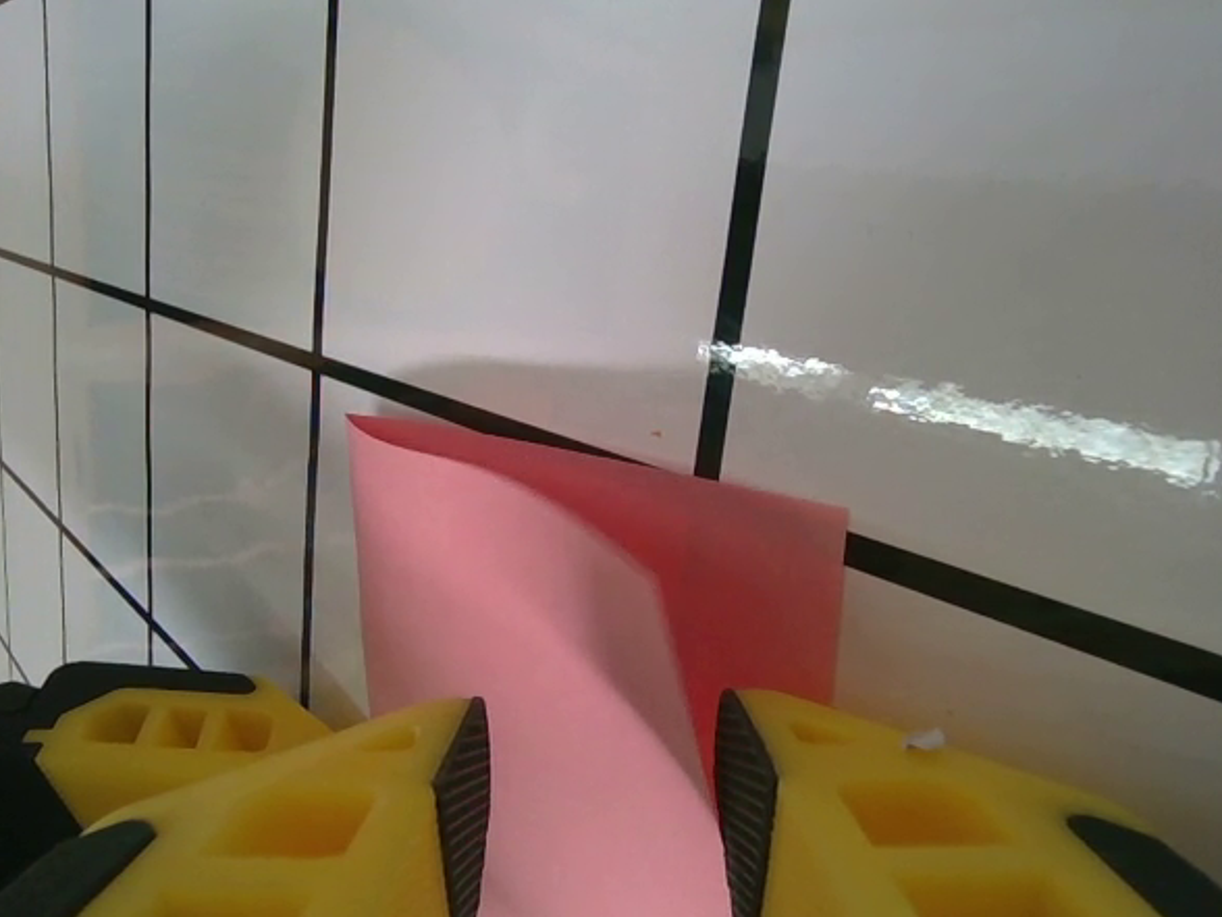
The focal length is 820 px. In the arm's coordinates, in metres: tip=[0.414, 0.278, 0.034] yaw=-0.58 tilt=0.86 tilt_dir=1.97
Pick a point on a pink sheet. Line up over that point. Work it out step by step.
Pink sheet: at (597, 595)
Going straight down, the gripper lands at: (700, 694)
Error right in the picture ≈ -0.017 m
Error up in the picture ≈ 0.011 m
Picture right, in the arm's axes = (cos(yaw), sin(yaw)) = (cos(-0.58), sin(-0.58)) = (0.836, -0.548)
Picture up, in the arm's axes = (-sin(yaw), cos(yaw)) = (0.548, 0.836)
Move = error right × picture right + error up × picture up = -0.017 × (0.836, -0.548) + 0.011 × (0.548, 0.836) = (-0.008, 0.019) m
Goal = tip + move = (0.414, 0.278) + (-0.008, 0.019) = (0.406, 0.297) m
Length of the move = √((-0.008)² + 0.019²) = 0.021 m
Lined up before the move (within 0.02 m)? 0.021 ≥ 0.02, so no
